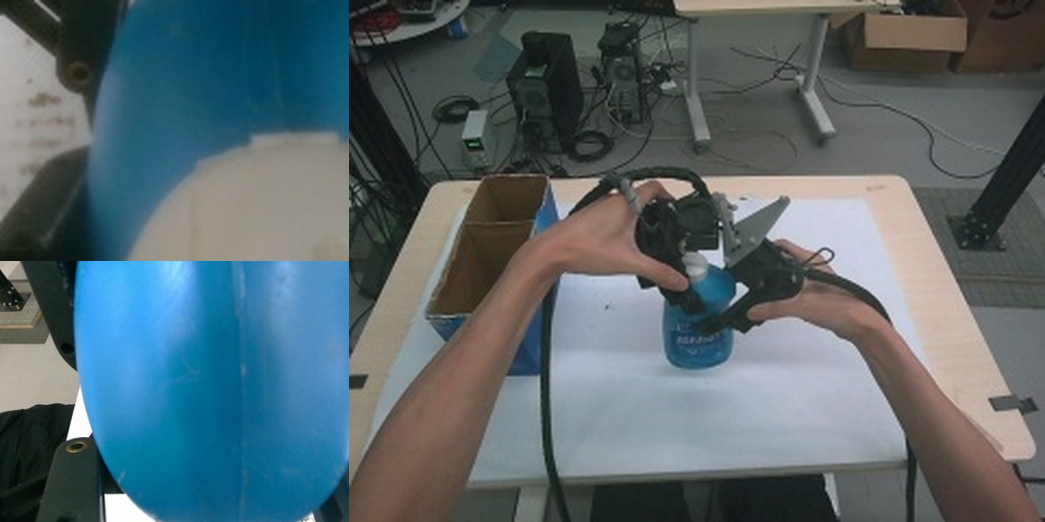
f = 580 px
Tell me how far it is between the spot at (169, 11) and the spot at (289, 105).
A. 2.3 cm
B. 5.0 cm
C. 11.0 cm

A.

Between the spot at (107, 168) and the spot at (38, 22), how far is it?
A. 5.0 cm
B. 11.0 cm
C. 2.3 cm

A.

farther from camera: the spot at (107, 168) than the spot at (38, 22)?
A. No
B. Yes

A.

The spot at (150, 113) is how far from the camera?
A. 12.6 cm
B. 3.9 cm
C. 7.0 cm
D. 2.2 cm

C.

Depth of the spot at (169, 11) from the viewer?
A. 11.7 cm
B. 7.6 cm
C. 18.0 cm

B.

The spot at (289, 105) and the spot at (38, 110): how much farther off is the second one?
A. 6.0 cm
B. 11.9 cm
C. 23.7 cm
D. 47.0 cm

C.

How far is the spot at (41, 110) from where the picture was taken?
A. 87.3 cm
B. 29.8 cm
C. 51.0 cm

B.

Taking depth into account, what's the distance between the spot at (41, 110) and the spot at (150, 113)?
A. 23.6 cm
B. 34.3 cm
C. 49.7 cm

A.

